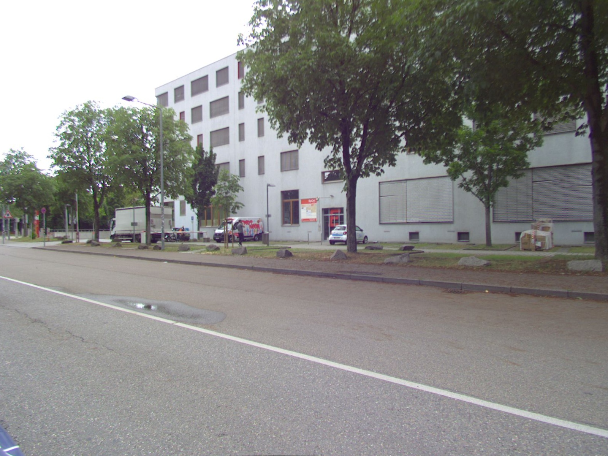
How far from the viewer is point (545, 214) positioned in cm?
2521

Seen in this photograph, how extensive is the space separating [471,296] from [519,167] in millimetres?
18288

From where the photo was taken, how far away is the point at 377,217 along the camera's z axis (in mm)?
31936

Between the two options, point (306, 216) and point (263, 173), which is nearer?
point (306, 216)

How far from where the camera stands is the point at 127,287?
32.1 feet

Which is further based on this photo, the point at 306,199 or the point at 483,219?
the point at 306,199

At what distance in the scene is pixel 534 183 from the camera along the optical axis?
25.6 metres

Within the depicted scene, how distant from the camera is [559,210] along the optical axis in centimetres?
2477

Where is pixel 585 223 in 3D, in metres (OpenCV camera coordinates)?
(16.87, -0.28, 23.95)

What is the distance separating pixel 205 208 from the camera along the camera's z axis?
45533mm

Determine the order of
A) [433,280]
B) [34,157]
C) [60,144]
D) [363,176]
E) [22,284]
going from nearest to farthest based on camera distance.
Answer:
[433,280]
[22,284]
[363,176]
[60,144]
[34,157]

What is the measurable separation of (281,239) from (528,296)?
1219 inches

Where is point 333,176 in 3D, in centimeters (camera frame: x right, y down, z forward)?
(287, -501, 3842)

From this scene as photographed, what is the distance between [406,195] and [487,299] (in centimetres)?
2357

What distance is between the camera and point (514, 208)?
26158 millimetres

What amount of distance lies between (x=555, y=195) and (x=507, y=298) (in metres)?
21.0

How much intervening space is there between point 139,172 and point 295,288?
18186 mm

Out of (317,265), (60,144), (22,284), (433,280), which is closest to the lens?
(433,280)

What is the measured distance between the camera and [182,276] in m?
11.9

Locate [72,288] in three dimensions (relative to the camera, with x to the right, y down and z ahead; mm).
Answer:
(-6203, 1569, 9809)

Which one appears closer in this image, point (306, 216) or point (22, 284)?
point (22, 284)

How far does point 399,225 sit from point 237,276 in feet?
70.2

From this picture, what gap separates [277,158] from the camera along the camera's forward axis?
38.5m
